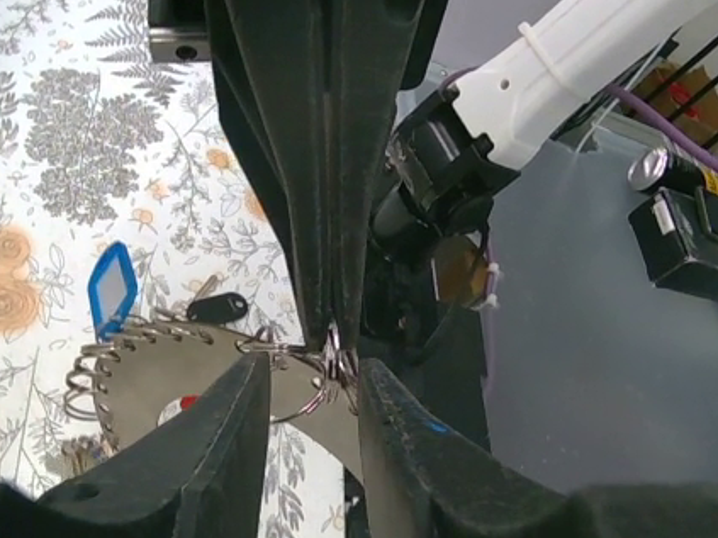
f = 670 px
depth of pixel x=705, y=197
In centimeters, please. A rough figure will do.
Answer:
That's 76 centimeters.
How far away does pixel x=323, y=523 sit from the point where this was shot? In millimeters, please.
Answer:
Looks like 419 millimeters.
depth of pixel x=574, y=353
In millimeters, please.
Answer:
Pixel x=574, y=353 sits about 622 millimeters away.
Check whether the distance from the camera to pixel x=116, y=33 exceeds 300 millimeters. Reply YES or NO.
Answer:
YES
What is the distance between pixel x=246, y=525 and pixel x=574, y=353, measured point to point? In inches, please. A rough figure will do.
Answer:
That's roughly 22 inches.
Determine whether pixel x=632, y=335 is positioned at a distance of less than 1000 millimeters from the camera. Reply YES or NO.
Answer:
YES
